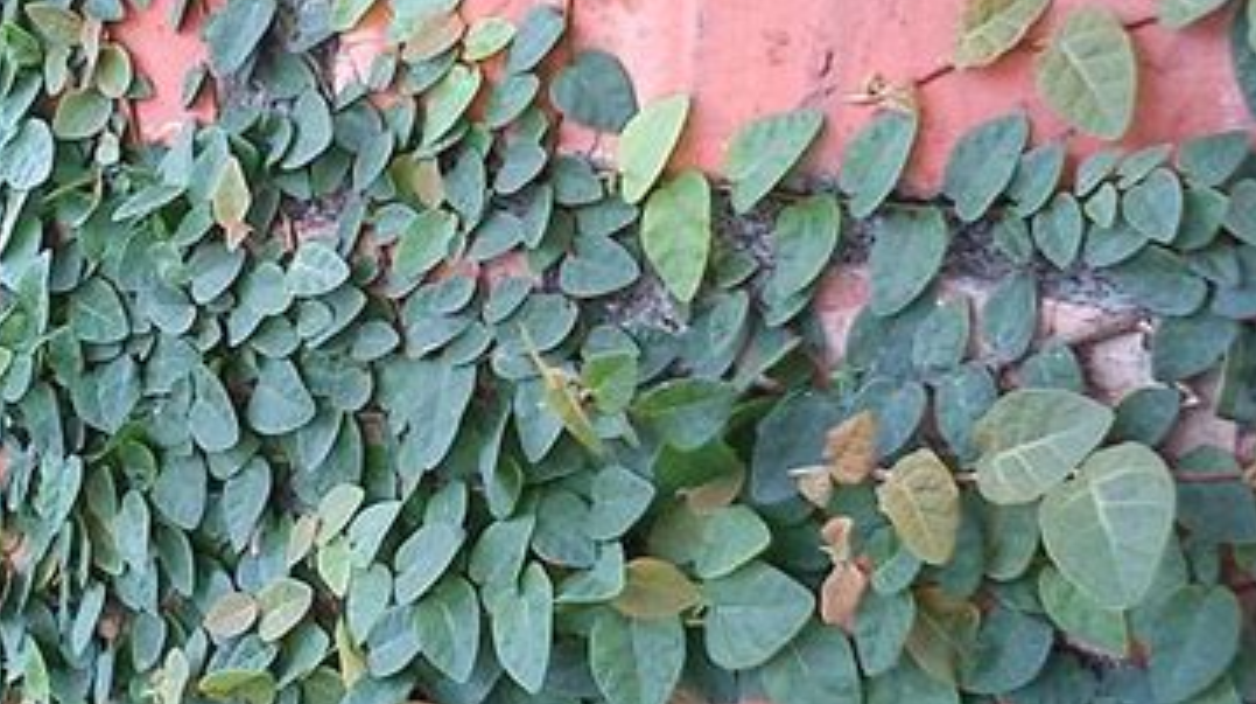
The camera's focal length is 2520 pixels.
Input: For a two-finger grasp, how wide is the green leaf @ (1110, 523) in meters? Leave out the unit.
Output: 0.027
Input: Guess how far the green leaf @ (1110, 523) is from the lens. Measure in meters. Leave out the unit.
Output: 0.506
